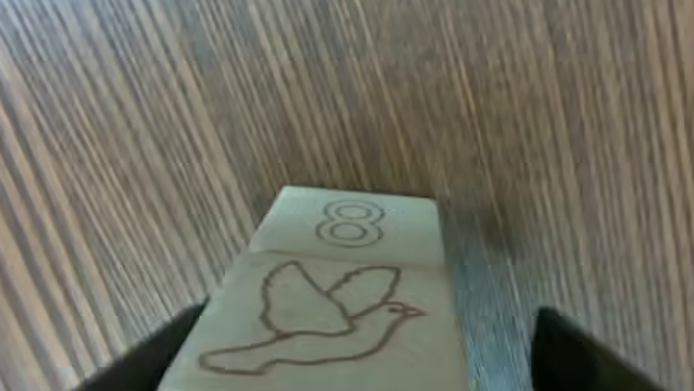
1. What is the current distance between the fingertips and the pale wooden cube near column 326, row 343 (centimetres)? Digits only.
3.4
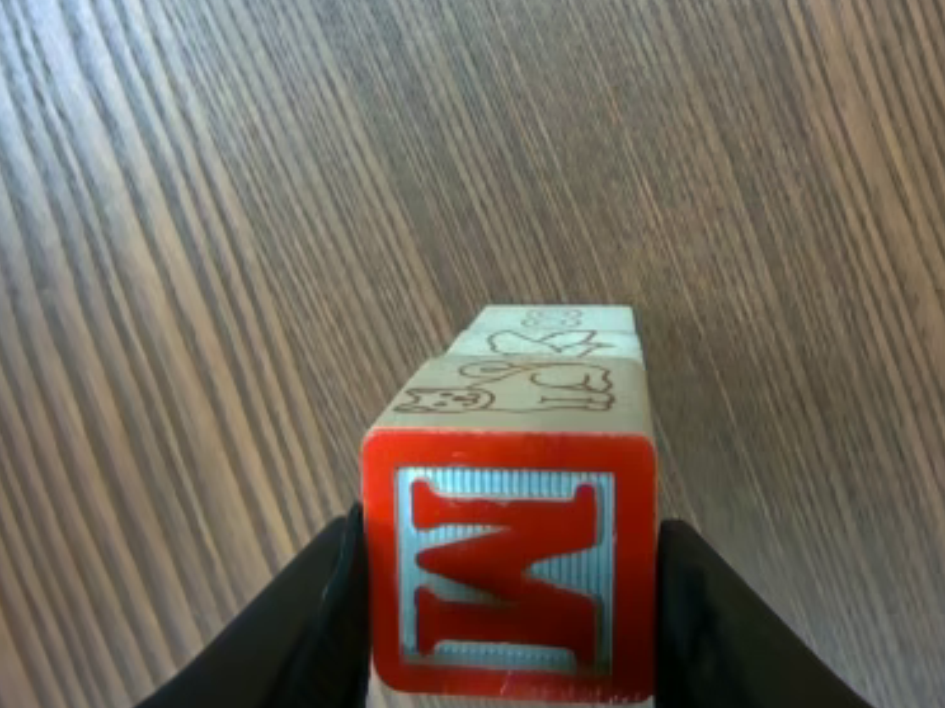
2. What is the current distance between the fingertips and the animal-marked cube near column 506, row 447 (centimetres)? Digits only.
1.8
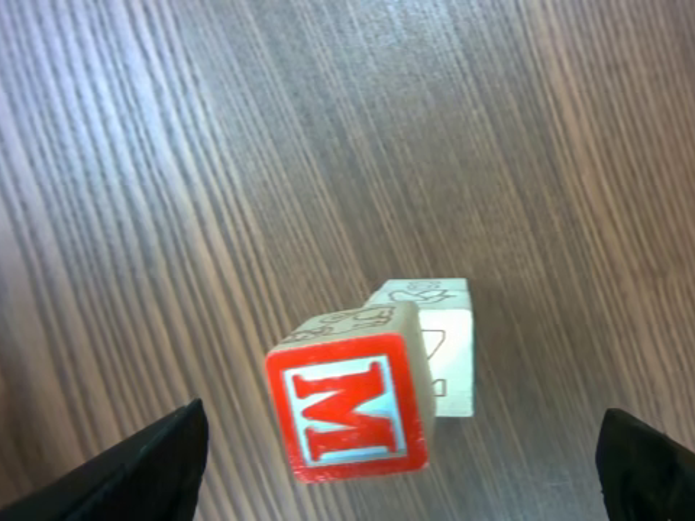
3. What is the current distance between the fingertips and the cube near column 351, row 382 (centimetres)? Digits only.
1.5
